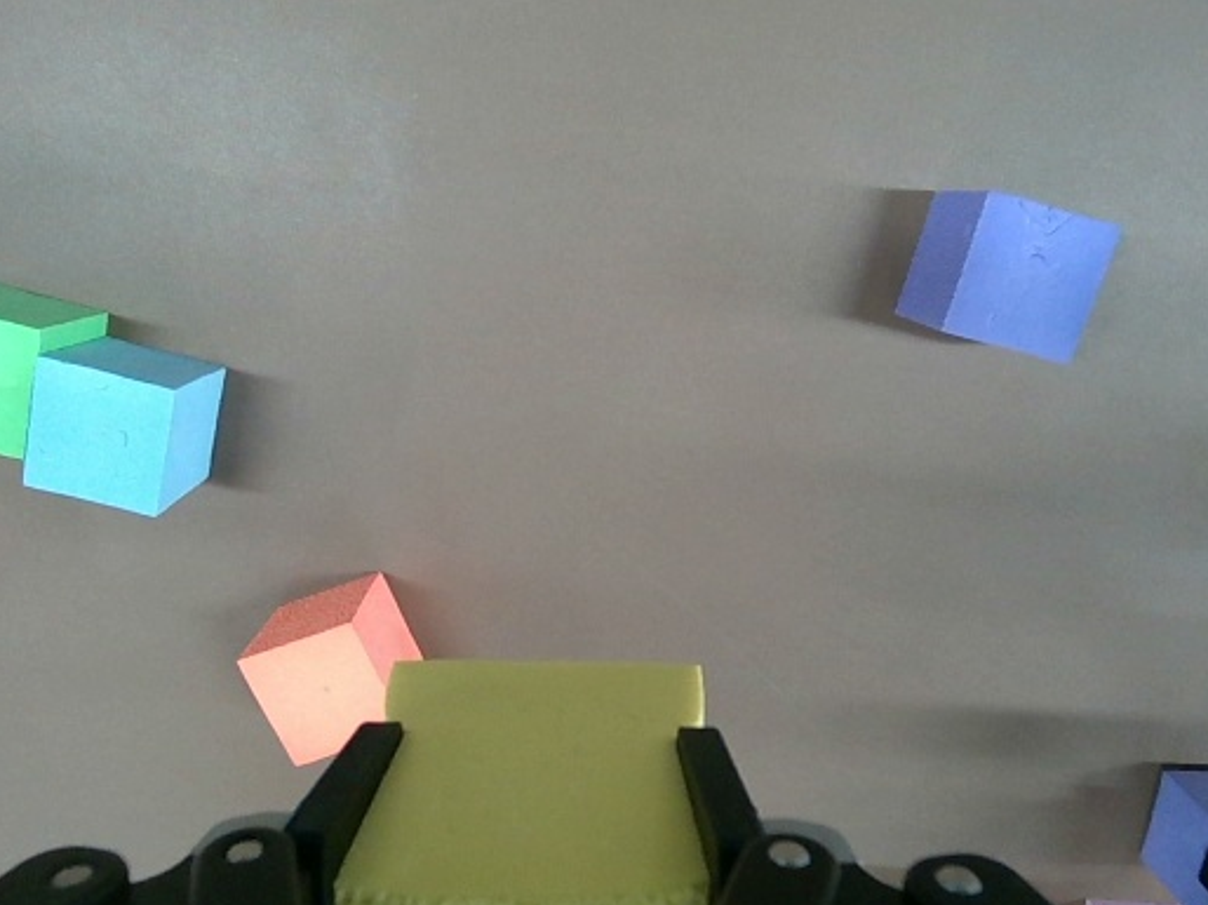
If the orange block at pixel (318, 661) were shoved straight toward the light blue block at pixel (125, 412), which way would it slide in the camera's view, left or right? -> Left.
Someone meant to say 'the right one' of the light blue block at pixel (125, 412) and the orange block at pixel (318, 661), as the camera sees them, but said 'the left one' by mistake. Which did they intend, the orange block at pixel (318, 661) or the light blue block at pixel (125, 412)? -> The orange block.
